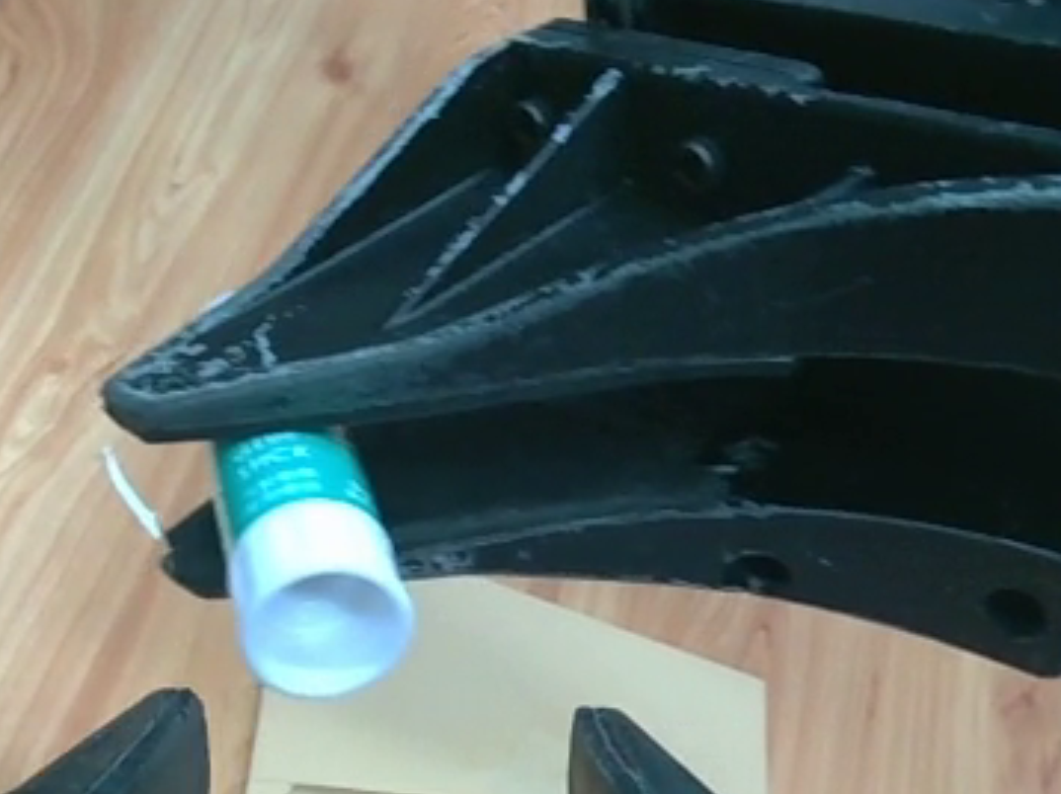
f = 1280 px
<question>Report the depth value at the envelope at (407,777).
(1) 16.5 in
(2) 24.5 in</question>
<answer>1</answer>
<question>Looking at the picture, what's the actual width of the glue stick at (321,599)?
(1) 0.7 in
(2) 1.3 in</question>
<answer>1</answer>
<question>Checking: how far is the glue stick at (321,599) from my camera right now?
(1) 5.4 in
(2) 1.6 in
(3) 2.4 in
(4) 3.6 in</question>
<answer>1</answer>
